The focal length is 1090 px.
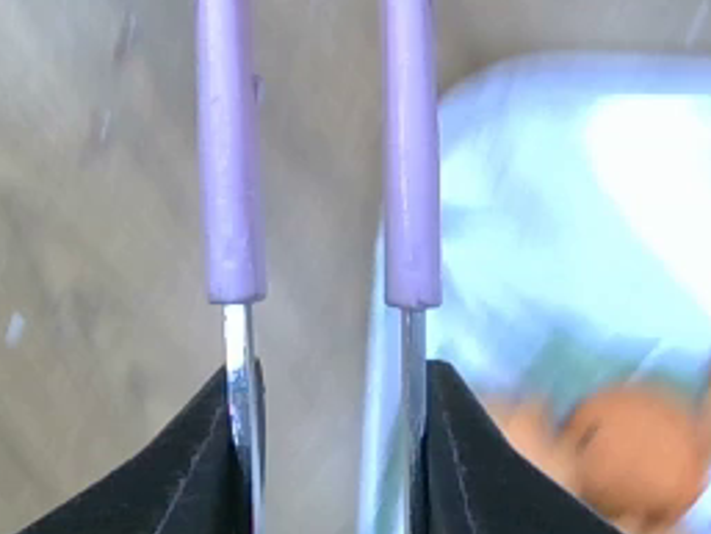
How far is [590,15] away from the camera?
0.936ft

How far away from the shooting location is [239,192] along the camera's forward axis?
0.371 ft

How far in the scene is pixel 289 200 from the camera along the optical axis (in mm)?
306

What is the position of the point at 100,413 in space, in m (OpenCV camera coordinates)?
(-0.076, 0.044, 0.329)

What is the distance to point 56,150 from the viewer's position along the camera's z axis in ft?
1.016

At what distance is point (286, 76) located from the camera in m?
0.298

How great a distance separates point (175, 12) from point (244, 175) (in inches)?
7.73

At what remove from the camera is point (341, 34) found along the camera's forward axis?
0.962 feet

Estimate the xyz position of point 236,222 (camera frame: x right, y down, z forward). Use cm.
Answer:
(-1.2, -0.5, 11.3)

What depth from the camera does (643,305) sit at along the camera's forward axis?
0.297 meters

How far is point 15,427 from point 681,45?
0.733 ft

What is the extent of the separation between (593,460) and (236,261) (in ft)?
0.694

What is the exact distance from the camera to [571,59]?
0.287 metres

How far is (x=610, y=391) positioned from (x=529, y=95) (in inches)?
3.37

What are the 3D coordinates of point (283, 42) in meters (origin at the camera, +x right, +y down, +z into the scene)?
(-0.019, -0.061, 0.295)

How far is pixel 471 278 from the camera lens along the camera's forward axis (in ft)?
0.988

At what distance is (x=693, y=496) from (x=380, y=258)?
11.0 cm
